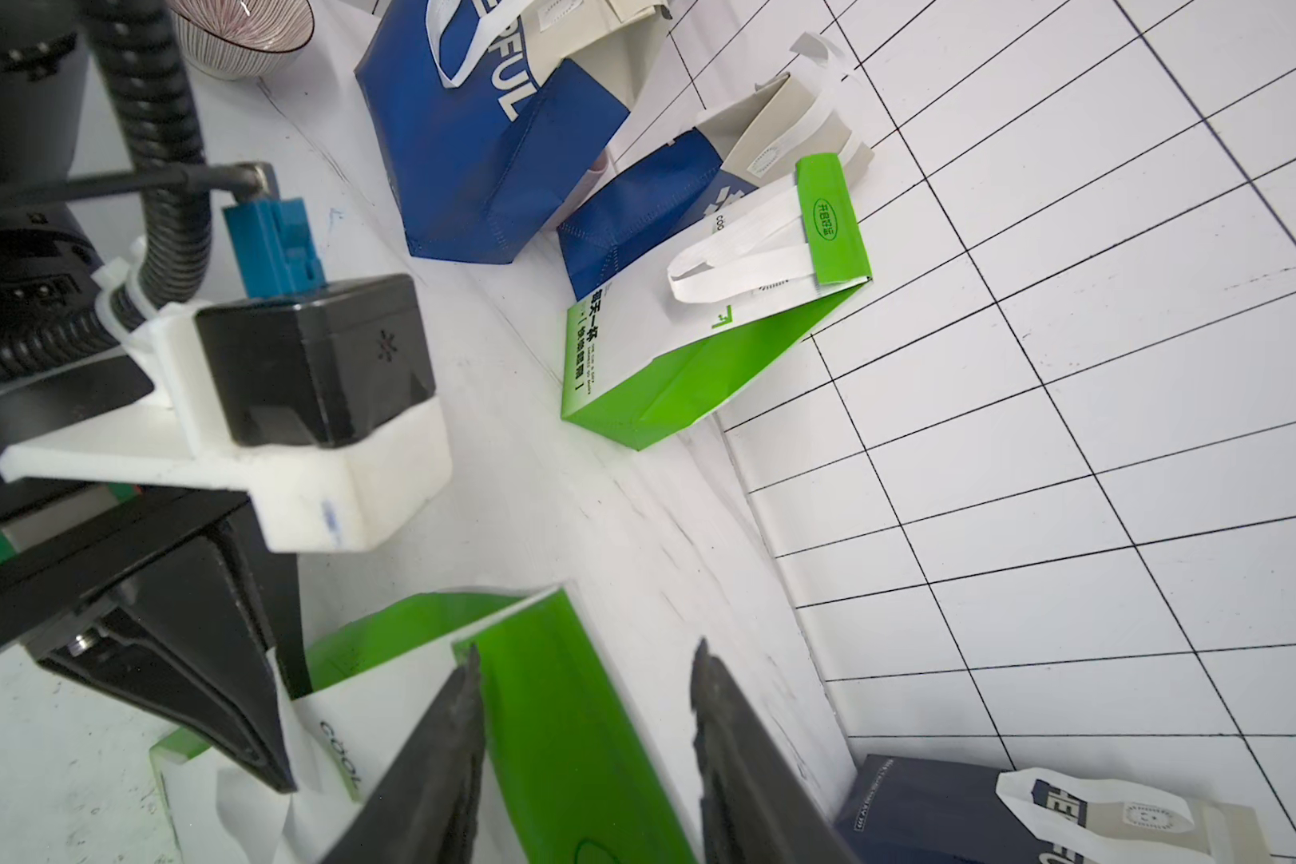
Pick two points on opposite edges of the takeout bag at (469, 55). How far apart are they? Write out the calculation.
Physical size ≈ 20.8 cm
Opposite edges: (384, 13), (617, 129)
Size in pixels = √((617 - 384)² + (129 - 13)²) = 260 px
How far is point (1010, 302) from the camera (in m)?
0.488
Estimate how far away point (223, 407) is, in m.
0.102
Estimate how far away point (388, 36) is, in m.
0.431
